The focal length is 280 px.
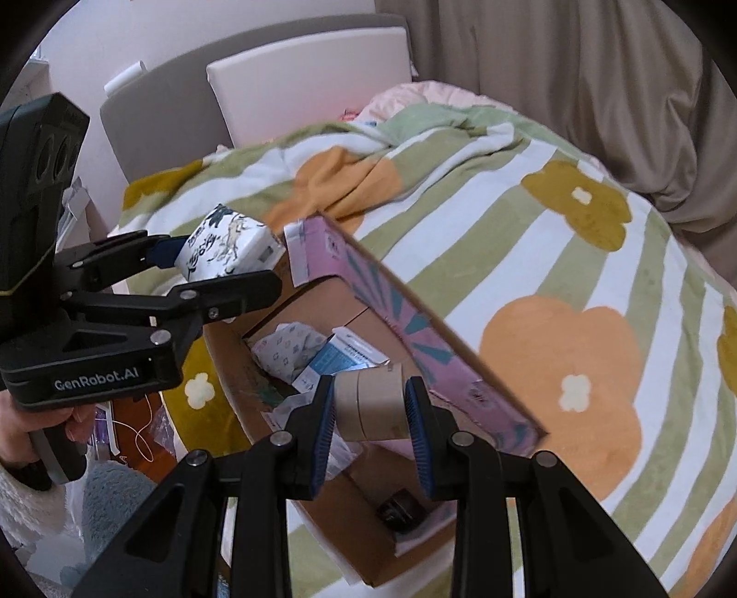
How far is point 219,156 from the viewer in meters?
0.421

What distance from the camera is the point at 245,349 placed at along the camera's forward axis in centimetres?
30.5

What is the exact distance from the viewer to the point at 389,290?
260mm

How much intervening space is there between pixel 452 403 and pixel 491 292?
160 mm

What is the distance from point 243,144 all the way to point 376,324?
682 millimetres

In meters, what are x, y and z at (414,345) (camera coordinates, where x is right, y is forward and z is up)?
(0.045, 0.274, -0.030)

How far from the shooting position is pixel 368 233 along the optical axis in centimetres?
43.4

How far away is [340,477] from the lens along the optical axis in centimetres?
23.1

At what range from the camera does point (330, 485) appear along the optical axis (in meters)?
0.206

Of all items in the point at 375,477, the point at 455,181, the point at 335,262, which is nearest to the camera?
the point at 375,477

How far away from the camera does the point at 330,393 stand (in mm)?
108

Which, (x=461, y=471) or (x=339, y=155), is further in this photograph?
(x=339, y=155)

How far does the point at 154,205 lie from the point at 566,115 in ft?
3.528

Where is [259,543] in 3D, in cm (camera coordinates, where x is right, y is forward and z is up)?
(-2.2, 4.0, -4.7)

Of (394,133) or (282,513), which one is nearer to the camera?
(282,513)

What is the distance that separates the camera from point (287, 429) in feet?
0.274

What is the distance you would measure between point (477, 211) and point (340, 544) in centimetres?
45.8

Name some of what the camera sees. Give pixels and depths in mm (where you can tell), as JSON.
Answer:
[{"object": "floor", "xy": [129, 436]}, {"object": "tan tape roll", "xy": [371, 405], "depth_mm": 105}, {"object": "open box", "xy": [349, 520], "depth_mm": 178}]
